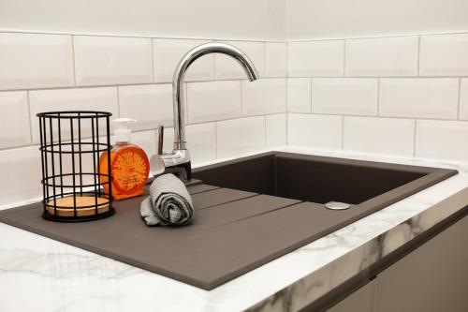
**Question:** The rolled gray towel at 167,202: how wide? No need to be exact.
**Answer:** Roughly 0.1 m.

**Question:** how long is the black wire basket at 76,165 actually, not in the image
No need to be exact.
**Answer:** Roughly 0.2 m.

**Question:** ok so the dark gray sink basin at 323,178 and the chrome faucet at 180,142, which one is further away from the camera in this shot
**Answer:** The dark gray sink basin.

**Question:** Give the true size of the dark gray sink basin at 323,178 along its longest axis. No need to be exact.
**Answer:** Roughly 0.6 m.

**Question:** Tell me if the orange soap dispenser bottle at 124,163 would slide into a 0.2 m opening without touching the sides.
**Answer:** Yes.

**Question:** In the real world which is larger: the orange soap dispenser bottle at 124,163 or the chrome faucet at 180,142?
**Answer:** The chrome faucet.

**Question:** Across, is the black wire basket at 76,165 bigger than 0.085 m?
**Answer:** Yes.

